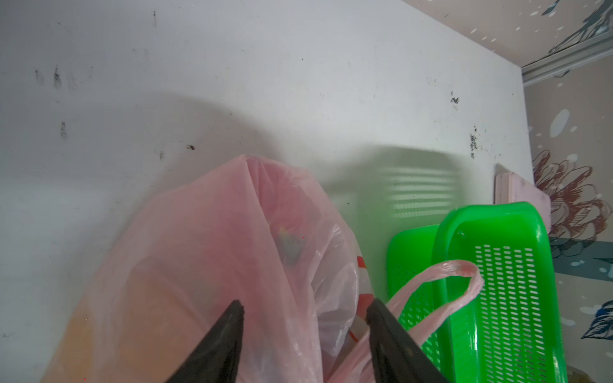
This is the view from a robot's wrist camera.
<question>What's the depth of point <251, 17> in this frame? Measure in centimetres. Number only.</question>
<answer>23.5</answer>
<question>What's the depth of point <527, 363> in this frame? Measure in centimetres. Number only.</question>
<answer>32.3</answer>
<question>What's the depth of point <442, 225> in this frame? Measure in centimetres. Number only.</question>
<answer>20.9</answer>
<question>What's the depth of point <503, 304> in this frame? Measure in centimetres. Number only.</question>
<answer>34.6</answer>
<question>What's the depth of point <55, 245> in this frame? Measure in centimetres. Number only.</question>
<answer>15.2</answer>
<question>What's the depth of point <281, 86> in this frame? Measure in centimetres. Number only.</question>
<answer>24.3</answer>
